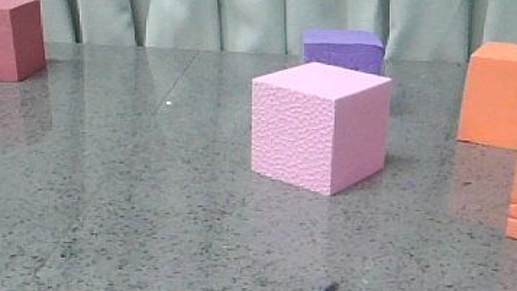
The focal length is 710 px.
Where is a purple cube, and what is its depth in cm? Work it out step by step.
Position in the image: (352, 49)
Opposite edges: (303, 40), (383, 55)
Apparent size = sqrt((383 - 303)^2 + (55 - 40)^2) = 81 px
Actual size: about 6.1 cm
Depth = focal length * actual size / apparent size = 710 * 6.1 / 81 = 53.5 cm
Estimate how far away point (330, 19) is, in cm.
74.9
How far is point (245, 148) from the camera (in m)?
0.485
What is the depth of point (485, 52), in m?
0.498
